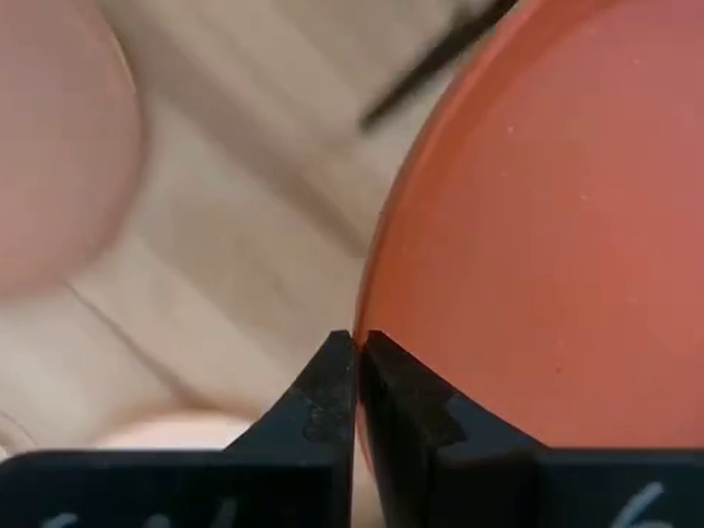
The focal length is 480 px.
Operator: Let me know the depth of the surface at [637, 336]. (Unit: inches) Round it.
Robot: 6 inches
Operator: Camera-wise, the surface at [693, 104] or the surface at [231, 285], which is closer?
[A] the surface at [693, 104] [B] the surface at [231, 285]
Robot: A
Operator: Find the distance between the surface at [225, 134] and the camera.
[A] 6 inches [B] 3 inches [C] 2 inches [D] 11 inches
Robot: D
